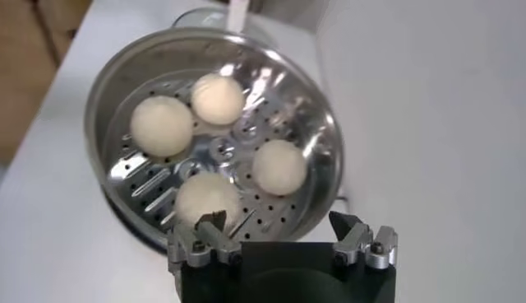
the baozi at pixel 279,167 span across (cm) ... 7.3
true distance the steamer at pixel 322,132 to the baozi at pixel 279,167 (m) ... 0.080
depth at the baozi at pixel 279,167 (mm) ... 353
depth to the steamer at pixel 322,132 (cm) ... 37.8
